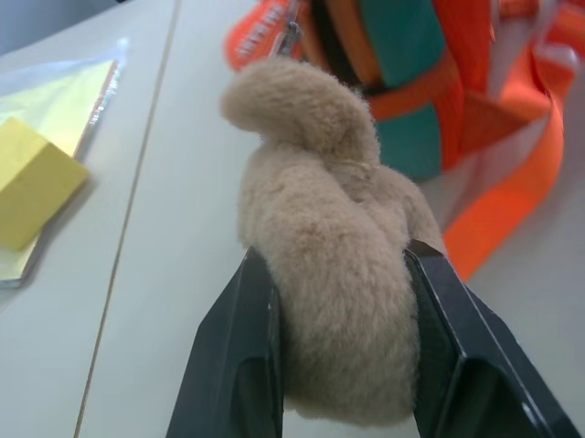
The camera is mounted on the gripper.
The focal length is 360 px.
How far is the tan plush charm at column 321, row 275 from the spot at column 298, row 196, in millimeters? -> About 18 millimetres.
In terms of distance from the camera, does the spot at column 399, row 210 exceed the tan plush charm at column 321, row 275? -> Yes.
distance from camera to the spot at column 389, row 405, in millimeters? -> About 64 millimetres.
From the viewpoint of this shot, is the spot at column 273, row 325 under 40 millimetres away? -> No.
